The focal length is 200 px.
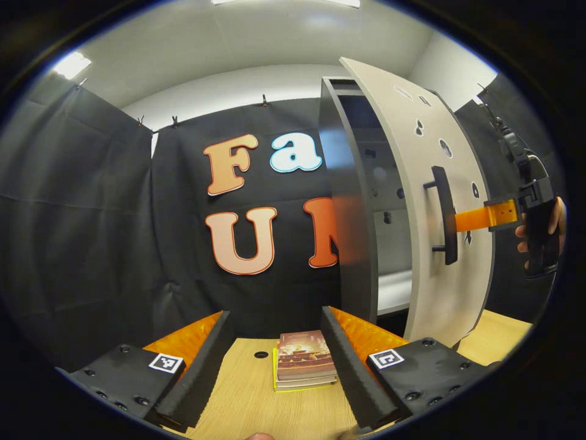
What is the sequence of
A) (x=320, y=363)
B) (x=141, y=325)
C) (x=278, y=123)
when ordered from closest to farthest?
1. (x=320, y=363)
2. (x=141, y=325)
3. (x=278, y=123)

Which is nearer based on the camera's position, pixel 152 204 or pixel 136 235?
pixel 136 235

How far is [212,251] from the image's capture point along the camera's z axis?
788 millimetres

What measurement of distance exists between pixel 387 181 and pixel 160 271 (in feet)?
3.388

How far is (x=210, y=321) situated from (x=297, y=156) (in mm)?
806

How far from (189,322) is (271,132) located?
1100 mm

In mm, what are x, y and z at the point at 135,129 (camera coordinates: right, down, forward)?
(-837, -571, 686)

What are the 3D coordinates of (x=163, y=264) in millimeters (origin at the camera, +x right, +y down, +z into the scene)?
(-582, 230, 720)

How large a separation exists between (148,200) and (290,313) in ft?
2.926

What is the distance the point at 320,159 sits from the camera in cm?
79.5

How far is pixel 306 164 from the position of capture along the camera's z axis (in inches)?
31.33

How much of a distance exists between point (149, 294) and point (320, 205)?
0.828 m

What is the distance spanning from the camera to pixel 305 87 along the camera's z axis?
134.7 centimetres

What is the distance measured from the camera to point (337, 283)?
2.410 ft

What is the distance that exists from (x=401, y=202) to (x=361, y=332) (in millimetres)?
648

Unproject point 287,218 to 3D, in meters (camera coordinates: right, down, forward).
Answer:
(-0.020, -0.007, 0.765)

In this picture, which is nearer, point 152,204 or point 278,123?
point 152,204

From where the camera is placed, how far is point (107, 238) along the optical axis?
0.473 m

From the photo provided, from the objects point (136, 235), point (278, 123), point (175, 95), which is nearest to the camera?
point (136, 235)

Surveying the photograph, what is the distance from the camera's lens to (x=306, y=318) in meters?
0.738

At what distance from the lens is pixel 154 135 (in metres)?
0.869

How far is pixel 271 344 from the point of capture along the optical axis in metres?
0.673
